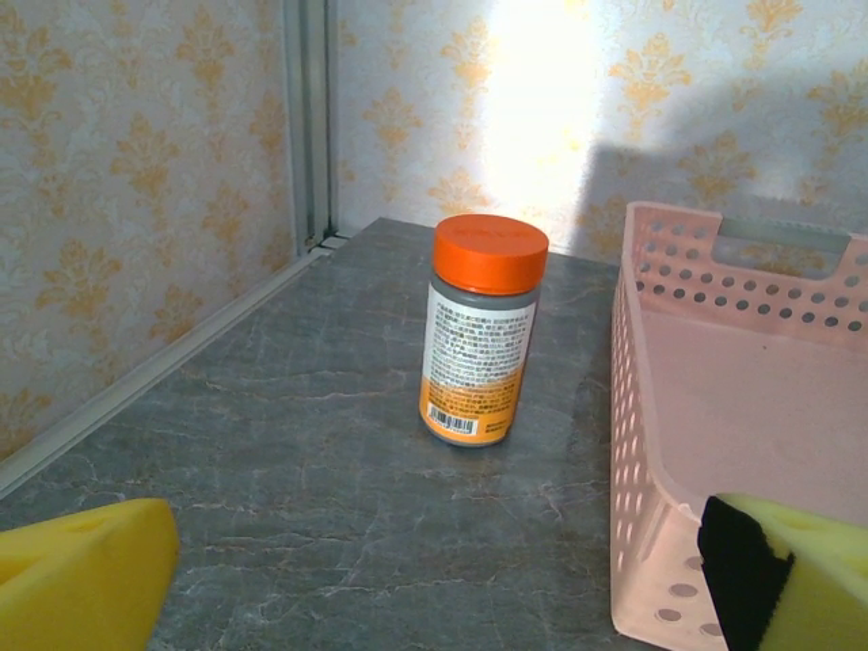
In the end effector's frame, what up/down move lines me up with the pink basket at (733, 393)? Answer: The up/down offset of the pink basket at (733, 393) from the tool axis, in the gripper's frame, is 4.2 inches down.
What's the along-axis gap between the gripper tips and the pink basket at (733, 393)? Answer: About 8.2 inches, forward only.
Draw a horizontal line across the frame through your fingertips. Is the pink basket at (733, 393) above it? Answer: Yes.
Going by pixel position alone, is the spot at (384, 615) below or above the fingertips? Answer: In the image, the spot at (384, 615) is below the fingertips.
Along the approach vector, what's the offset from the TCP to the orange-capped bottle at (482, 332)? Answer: Still 5.6 inches.
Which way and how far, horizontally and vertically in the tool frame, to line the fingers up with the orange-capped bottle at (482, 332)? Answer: Move 0.8 inches to the right and 1.3 inches down.
